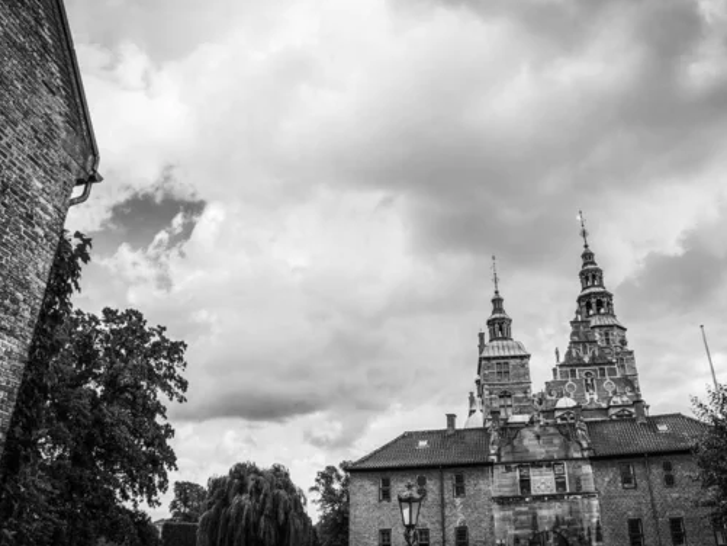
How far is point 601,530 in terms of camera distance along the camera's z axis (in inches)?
1262

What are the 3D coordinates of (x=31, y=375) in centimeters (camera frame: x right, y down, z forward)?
(-438, 135, 824)

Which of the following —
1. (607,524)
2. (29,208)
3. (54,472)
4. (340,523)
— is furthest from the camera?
(340,523)

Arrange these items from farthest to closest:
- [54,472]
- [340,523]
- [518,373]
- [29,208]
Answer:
[518,373], [340,523], [54,472], [29,208]

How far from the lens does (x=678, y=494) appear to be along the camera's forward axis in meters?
31.8

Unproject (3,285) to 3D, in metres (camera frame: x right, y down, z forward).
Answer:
(-4.02, 0.14, 7.00)

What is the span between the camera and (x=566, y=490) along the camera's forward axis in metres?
33.5

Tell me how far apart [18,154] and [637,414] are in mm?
38159

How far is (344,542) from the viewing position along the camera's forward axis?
5242 centimetres

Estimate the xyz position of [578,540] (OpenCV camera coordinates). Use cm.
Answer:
(1155, 1437, 3218)

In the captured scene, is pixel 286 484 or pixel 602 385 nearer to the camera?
pixel 286 484

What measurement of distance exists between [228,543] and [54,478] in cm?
1334

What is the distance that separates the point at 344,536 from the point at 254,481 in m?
23.8

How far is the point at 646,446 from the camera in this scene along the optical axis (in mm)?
33459

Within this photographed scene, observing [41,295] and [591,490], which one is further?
[591,490]

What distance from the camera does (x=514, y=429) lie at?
3719 cm

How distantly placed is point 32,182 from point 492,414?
34102mm

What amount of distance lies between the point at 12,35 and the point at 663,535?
115 ft

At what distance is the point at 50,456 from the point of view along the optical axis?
19.4m

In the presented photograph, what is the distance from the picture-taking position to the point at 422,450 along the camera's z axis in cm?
3749

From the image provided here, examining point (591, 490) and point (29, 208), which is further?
point (591, 490)

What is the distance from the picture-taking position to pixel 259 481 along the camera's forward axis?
1266 inches

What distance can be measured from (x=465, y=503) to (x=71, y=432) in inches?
892
